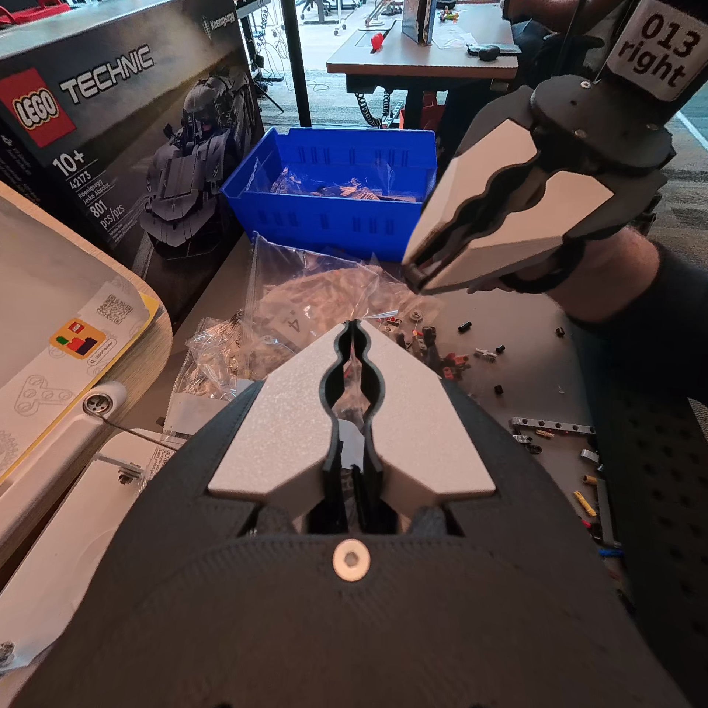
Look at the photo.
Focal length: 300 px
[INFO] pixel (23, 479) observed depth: 126 mm
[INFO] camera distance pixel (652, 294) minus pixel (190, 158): -149 mm
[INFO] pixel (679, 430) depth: 282 mm
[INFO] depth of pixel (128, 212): 317 mm
